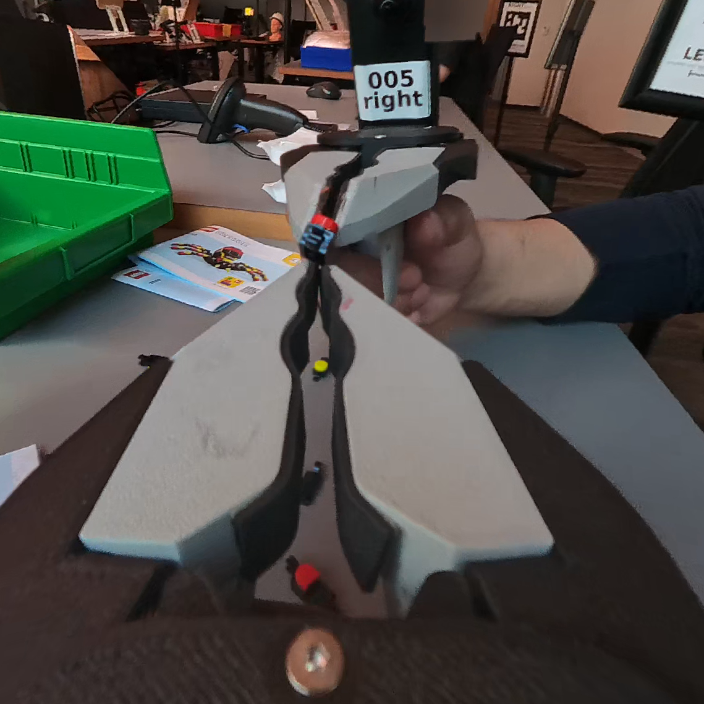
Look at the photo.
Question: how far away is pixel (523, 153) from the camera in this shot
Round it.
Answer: 111 cm

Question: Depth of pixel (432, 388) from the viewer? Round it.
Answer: 9 cm

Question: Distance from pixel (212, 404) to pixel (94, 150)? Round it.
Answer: 44 cm

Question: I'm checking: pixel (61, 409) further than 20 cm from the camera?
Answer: yes

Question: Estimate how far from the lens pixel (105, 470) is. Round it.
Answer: 7 cm

